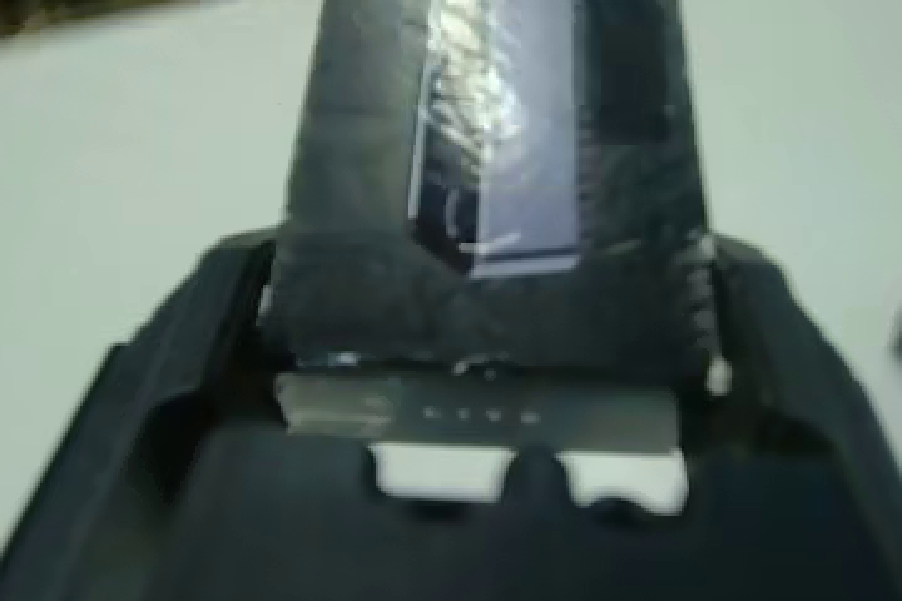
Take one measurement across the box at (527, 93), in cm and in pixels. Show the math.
True size ≈ 5.4 cm
Opposite edges: (311, 83), (688, 101)
Apparent size = sqrt((688 - 311)^2 + (101 - 83)^2) = 377 px
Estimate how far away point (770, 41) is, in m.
0.402
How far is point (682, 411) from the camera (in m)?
0.088
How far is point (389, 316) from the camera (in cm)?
8.9
